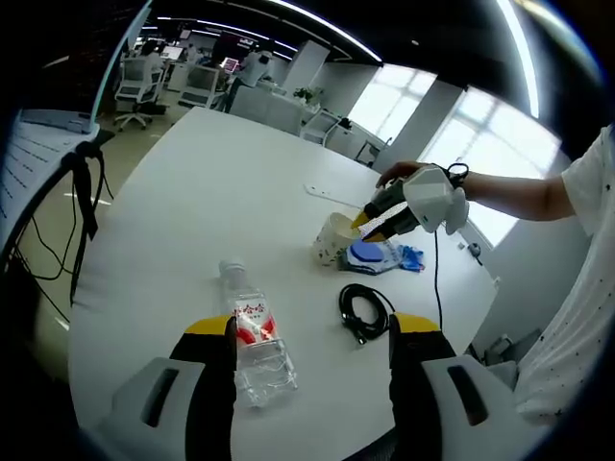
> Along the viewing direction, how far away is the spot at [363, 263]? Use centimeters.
43.1 cm
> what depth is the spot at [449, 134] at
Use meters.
2.264 m
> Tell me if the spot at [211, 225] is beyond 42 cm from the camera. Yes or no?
no
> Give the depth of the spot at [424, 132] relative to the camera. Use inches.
100.9 in
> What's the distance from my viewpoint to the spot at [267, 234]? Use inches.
14.2 in
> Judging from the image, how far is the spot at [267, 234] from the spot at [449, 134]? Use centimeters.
315.9 cm
